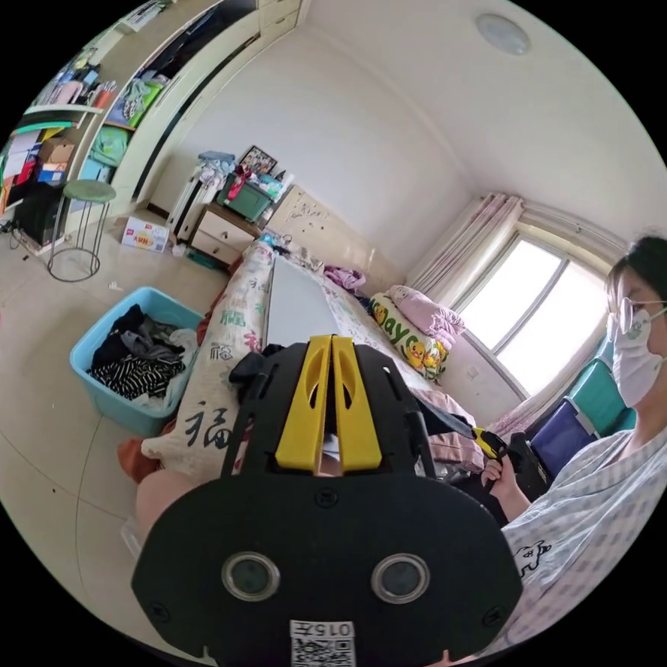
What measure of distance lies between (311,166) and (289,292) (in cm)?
162.8

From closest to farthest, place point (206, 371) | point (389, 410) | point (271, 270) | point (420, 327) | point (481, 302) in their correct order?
point (389, 410) → point (206, 371) → point (271, 270) → point (420, 327) → point (481, 302)

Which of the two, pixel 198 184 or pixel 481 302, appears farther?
pixel 481 302

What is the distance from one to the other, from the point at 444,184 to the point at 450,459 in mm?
2962

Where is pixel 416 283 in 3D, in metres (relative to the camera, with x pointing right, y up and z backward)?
(1.052, 0.638, -2.518)

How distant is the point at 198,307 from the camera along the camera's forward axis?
1188mm

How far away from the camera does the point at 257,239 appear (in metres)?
1.60

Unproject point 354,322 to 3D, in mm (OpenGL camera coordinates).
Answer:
(155, 83, -1540)

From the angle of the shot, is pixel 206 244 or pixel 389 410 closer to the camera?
pixel 389 410

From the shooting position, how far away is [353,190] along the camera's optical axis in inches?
78.93

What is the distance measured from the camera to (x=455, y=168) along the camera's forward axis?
1950mm

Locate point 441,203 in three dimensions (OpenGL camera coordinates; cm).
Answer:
(143.8, 171.5, -226.4)

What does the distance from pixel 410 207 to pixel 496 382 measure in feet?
7.12

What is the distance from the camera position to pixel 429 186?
2.09m

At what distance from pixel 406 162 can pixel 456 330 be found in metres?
1.97

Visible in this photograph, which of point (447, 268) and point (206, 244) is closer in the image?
point (206, 244)

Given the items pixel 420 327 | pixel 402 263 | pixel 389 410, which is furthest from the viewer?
pixel 402 263

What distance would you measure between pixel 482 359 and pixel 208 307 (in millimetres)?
2270

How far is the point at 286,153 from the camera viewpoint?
5.342ft

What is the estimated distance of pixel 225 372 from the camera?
457 mm

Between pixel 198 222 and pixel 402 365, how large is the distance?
200.7 centimetres

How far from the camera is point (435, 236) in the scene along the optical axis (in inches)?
100.57

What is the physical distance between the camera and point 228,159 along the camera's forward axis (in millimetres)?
1312
